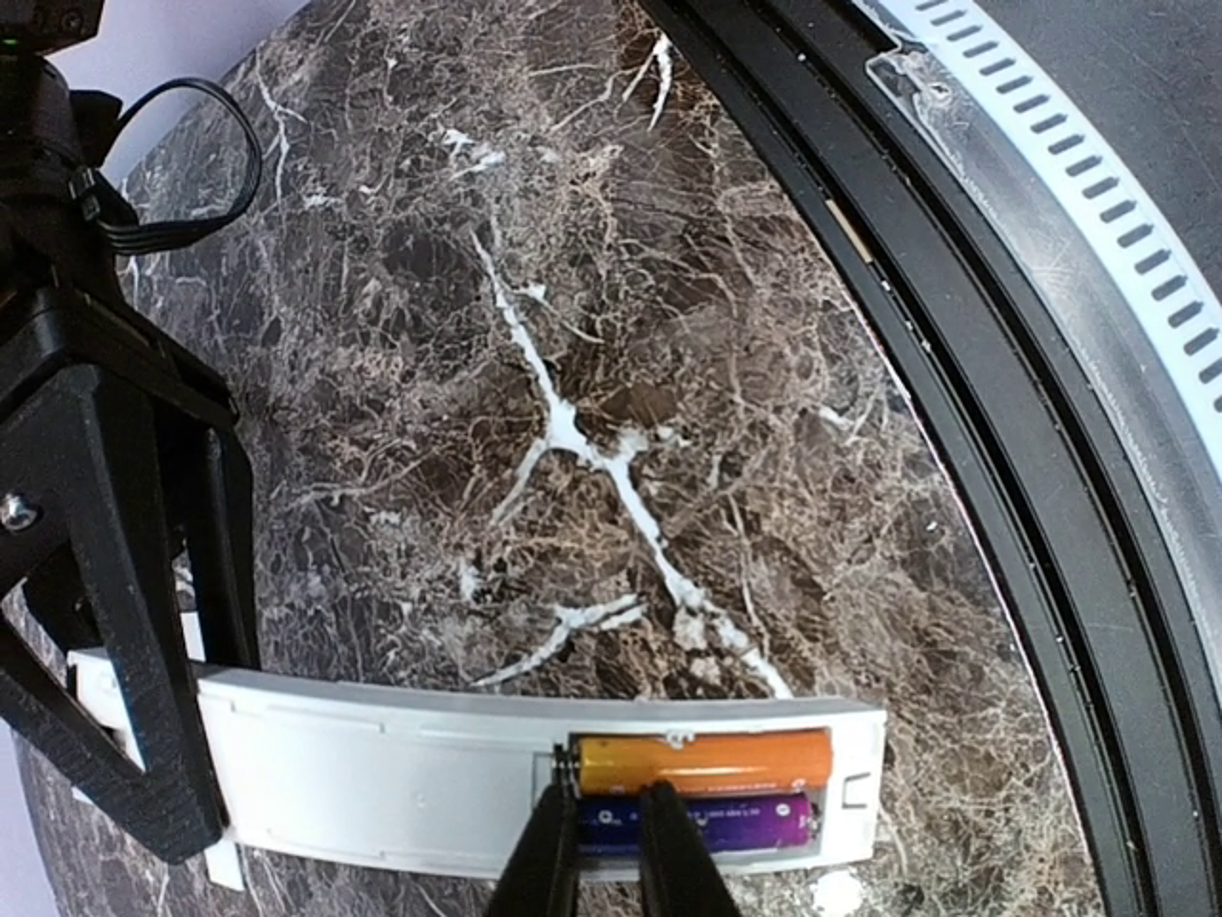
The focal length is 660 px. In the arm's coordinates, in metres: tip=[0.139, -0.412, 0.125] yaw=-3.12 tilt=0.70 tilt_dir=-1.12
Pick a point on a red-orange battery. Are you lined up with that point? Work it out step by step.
Red-orange battery: pixel (766, 763)
Going straight down, the gripper lands at: (611, 807)
Gap right in the picture: about 0.023 m
Gap up in the picture: about 0.006 m
Picture right, in the arm's axes = (cos(yaw), sin(yaw)) = (cos(-3.12), sin(-3.12)) = (-1.000, -0.022)
Picture up, in the arm's axes = (-sin(yaw), cos(yaw)) = (0.022, -1.000)
Move = gap right * picture right + gap up * picture up = 0.023 * (-1.000, -0.022) + 0.006 * (0.022, -1.000) = (-0.023, -0.007) m
Goal = tip + move = (0.139, -0.412) + (-0.023, -0.007) = (0.116, -0.419) m
Distance to move = sqrt((-0.023)^2 + (-0.007)^2) = 0.024 m
Lined up (within 0.02 m)? 0.024 >= 0.02, so no
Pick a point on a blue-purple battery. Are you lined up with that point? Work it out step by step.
Blue-purple battery: pixel (753, 822)
Going straight down, the gripper lands at: (611, 807)
Gap right in the picture: about 0.021 m
Gap up in the picture: about -0.005 m
Picture right, in the arm's axes = (cos(yaw), sin(yaw)) = (cos(-3.12), sin(-3.12)) = (-1.000, -0.022)
Picture up, in the arm's axes = (-sin(yaw), cos(yaw)) = (0.022, -1.000)
Move = gap right * picture right + gap up * picture up = 0.021 * (-1.000, -0.022) + (-0.005) * (0.022, -1.000) = (-0.021, 0.005) m
Goal = tip + move = (0.139, -0.412) + (-0.021, 0.005) = (0.118, -0.407) m
Distance to move = sqrt((-0.021)^2 + 0.005^2) = 0.022 m
Lined up (within 0.02 m)? 0.022 >= 0.02, so no
